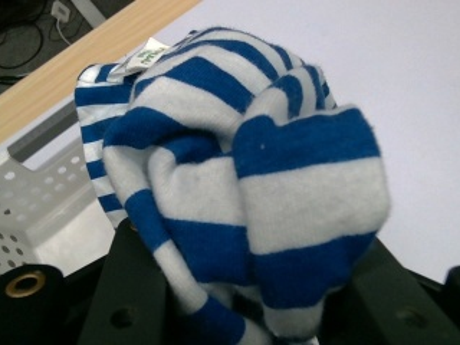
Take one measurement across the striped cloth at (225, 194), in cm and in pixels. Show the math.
True size ≈ 4.9 cm
Edges: (135, 224), (377, 145)
Size in the image = √((377 - 135)² + (224 - 145)²) = 255 px
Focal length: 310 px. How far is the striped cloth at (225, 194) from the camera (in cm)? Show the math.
Distance from the camera = focal length × true size / size in the image = 310 × 4.9 / 255 = 6.0 cm
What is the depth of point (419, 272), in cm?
23.6
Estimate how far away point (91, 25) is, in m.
1.352
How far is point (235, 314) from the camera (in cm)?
7.1
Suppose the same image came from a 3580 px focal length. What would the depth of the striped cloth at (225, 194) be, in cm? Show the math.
Distance from the camera = focal length × true size / size in the image = 3580 × 4.9 / 255 = 68.8 cm
